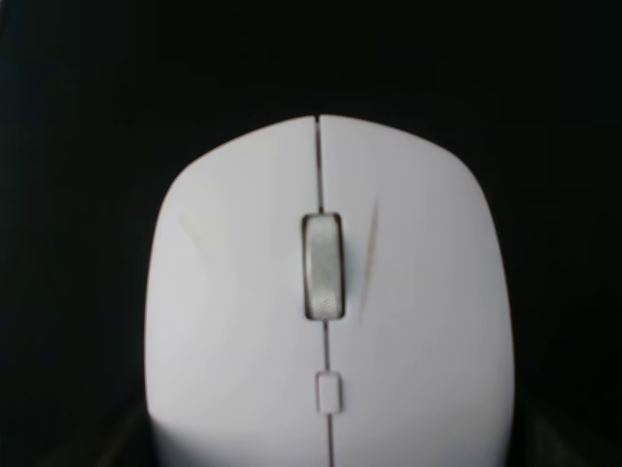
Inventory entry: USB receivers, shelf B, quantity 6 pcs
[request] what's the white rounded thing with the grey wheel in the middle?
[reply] a computer mouse
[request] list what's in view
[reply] white computer mouse, dark background
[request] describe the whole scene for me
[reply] A white computer mouse is seen from above against a nearly black background. It has a grey scroll wheel, a small button below it and a dark seam down the middle. The image is a bit blurry and the bottom of the mouse is cut off by the frame.
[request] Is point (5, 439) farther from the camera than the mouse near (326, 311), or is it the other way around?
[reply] Point (5, 439)
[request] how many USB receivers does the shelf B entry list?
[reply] 6 pcs
